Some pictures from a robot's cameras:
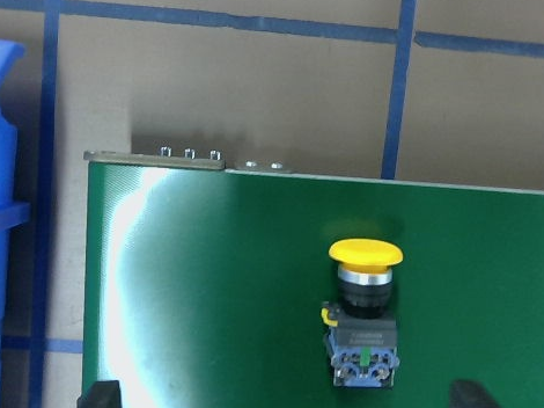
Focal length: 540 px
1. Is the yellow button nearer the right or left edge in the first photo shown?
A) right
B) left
A
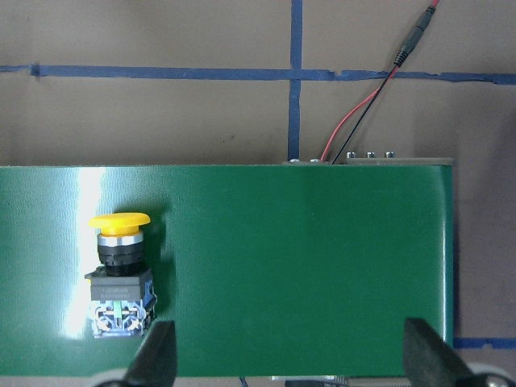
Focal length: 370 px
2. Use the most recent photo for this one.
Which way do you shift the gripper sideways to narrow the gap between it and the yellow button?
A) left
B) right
A
